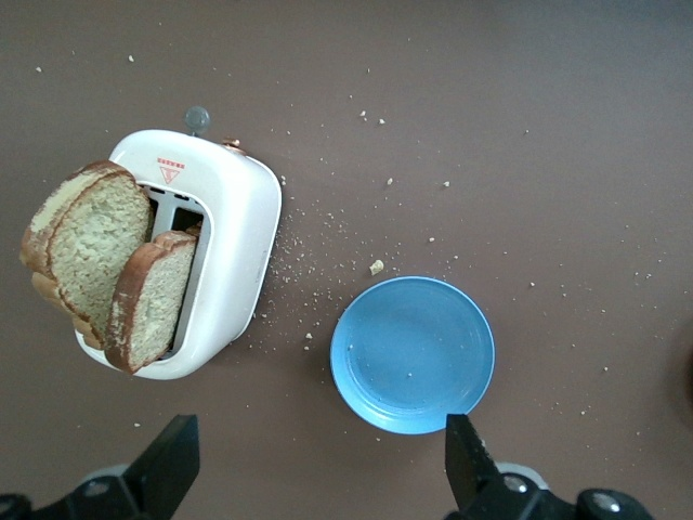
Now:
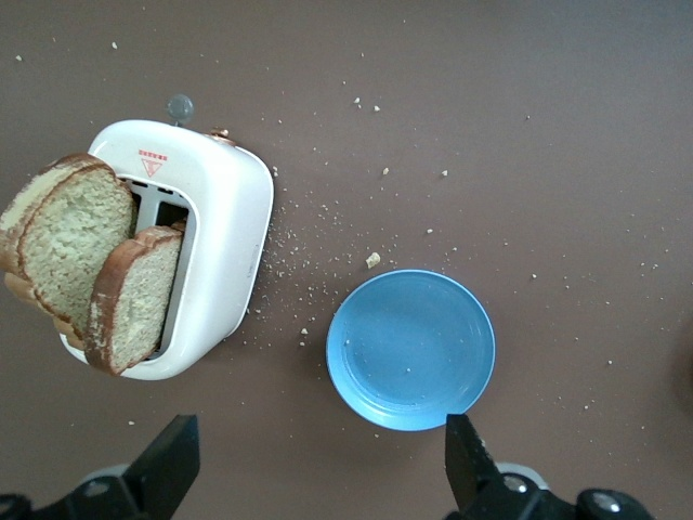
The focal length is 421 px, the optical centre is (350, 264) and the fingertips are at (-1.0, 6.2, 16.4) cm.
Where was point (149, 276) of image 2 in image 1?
[166, 277]
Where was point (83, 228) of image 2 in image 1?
[105, 231]
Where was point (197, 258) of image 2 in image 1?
[210, 262]
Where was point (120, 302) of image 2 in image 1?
[140, 302]
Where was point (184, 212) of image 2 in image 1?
[198, 218]
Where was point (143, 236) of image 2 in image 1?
[161, 240]
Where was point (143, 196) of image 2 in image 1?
[160, 202]
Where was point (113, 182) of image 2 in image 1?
[133, 188]
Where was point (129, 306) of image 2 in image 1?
[147, 305]
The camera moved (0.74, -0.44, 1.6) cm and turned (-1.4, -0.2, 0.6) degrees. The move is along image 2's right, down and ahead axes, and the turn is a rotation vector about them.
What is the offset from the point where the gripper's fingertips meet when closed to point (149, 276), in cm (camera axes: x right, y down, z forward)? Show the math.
Match in image 1: (166, 277)
Lens distortion: small
Without the rotation = (166, 277) rotated by (1.4, 0.2, -0.6) degrees = (168, 269)
Parallax in x = 168 - 149 = 19 px
Pixels from centre = 168 - 350 = -182 px
Depth = (focal length · move right - pixels from centre · move ahead) / parallax = (421 · 0.74 - (-182) · 1.6) / 19 = (311.54 - (-291.2)) / 19 = 602.74 / 19 = 31.7 cm
Right of the camera ≈ -15.3 cm
Down from the camera ≈ 0.8 cm
From the fingertips = (right, down, depth) - fingertips = (-15.3, 0.8, 31.7) - (-1.0, 6.2, 16.4) = (-14.3, -5.4, 15.3) cm
Between the fingers? no
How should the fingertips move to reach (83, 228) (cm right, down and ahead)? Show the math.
Match in image 1: (105, 231)
Lens distortion: small
Without the rotation = (105, 231) rotated by (1.4, 0.2, -0.6) degrees = (106, 223)
Parallax in x = 106 - 83 = 23 px
Pixels from centre = 106 - 350 = -244 px
Depth = (focal length · move right - pixels from centre · move ahead) / parallax = (421 · 0.74 - (-244) · 1.6) / 23 = (311.54 - (-390.4)) / 23 = 701.94 / 23 = 30.5 cm
Right of the camera ≈ -19.6 cm
Down from the camera ≈ -2.7 cm
From the fingertips = (right, down, depth) - fingertips = (-19.6, -2.7, 30.5) - (-1.0, 6.2, 16.4) = (-18.6, -8.9, 14.1) cm
Between the fingers? no
